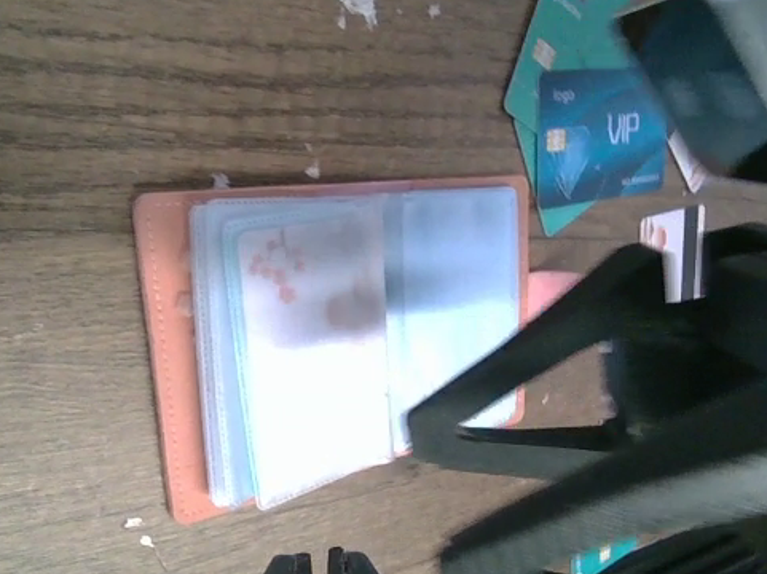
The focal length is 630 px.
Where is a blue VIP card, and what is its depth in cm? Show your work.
Position in the image: (603, 136)
Endpoints: (601, 70), (601, 198)
Span in pixels = 198 − 70 = 128 px
Actual span ≈ 5.3 cm
Distance = focal length × actual span / span in pixels = 630 × 5.3 / 128 = 26.1 cm
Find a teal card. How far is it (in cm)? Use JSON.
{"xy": [554, 37], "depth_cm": 24.6}
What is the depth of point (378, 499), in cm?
24.9
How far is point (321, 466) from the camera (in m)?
0.216
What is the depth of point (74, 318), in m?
0.177
